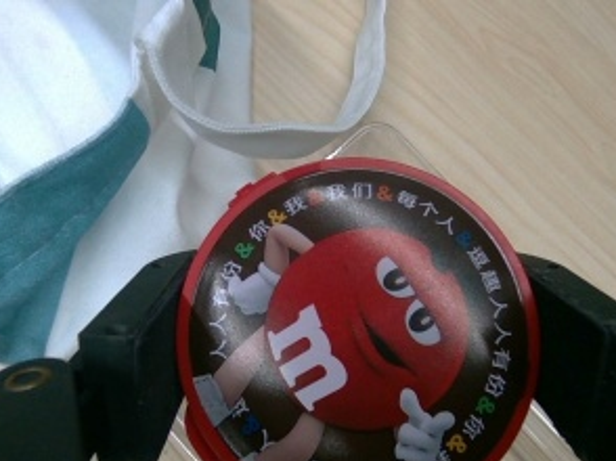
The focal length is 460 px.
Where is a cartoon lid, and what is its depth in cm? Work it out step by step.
Position in the image: (355, 334)
Endpoints: (179, 328), (537, 328)
Size in the image = 537 - 179 = 358 px
Physical size ≈ 6.2 cm
Distance = focal length * physical size / size in the image = 460 * 6.2 / 358 = 8.0 cm
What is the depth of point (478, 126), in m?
0.267
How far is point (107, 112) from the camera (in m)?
0.249
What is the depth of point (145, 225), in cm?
17.1
